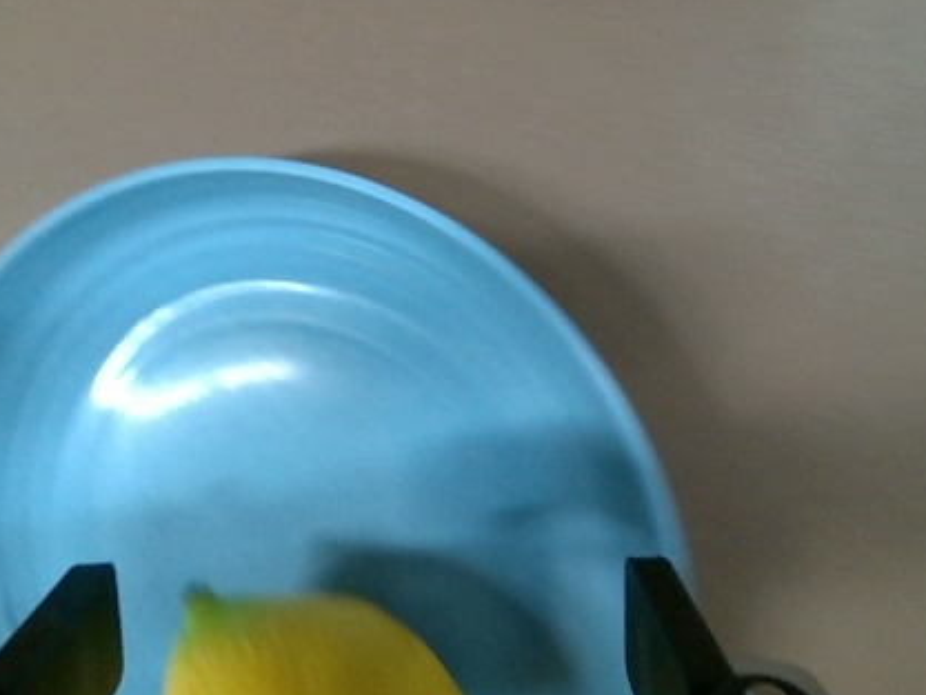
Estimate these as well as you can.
Between the blue plate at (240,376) and the lemon, which sits closer to the tool tip? the lemon
